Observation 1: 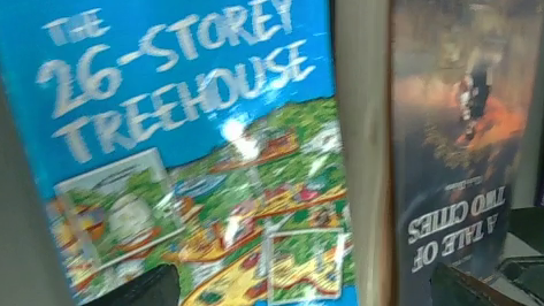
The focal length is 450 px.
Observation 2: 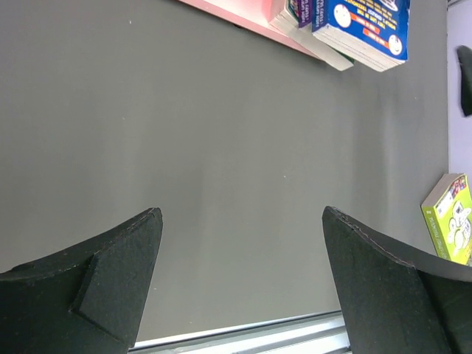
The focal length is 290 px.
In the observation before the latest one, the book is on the left.
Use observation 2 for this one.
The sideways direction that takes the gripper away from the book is left.
